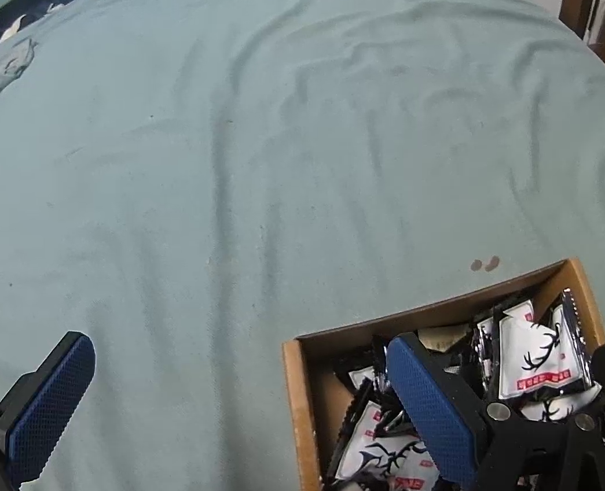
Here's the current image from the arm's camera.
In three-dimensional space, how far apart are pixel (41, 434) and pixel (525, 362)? 21.5 cm
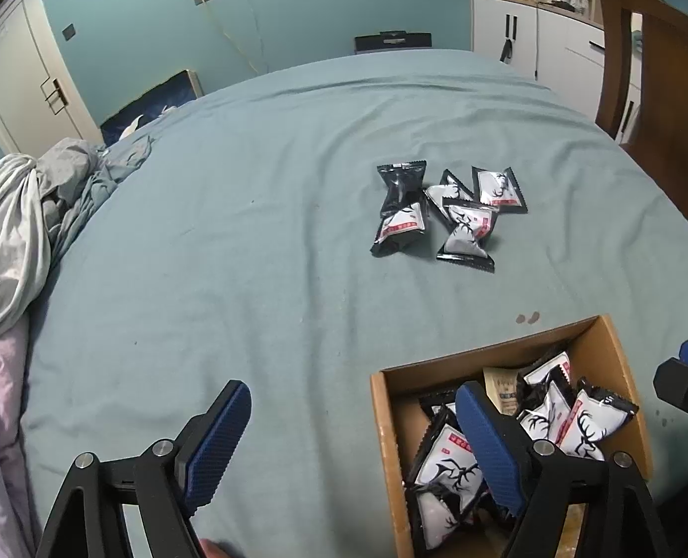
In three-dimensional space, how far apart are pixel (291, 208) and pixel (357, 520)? 32.6 cm
